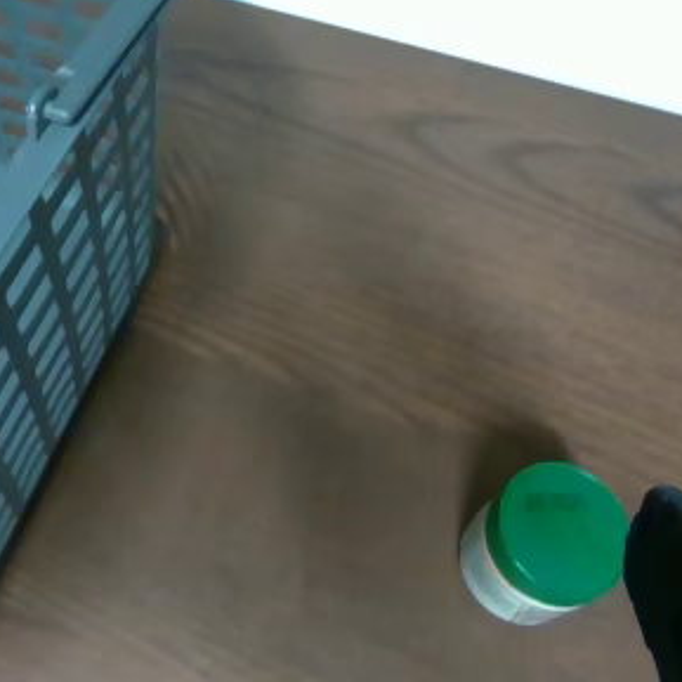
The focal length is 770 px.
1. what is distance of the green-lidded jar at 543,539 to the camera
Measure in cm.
Roughly 37.2 cm.
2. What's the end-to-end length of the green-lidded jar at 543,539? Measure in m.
Roughly 0.091 m.
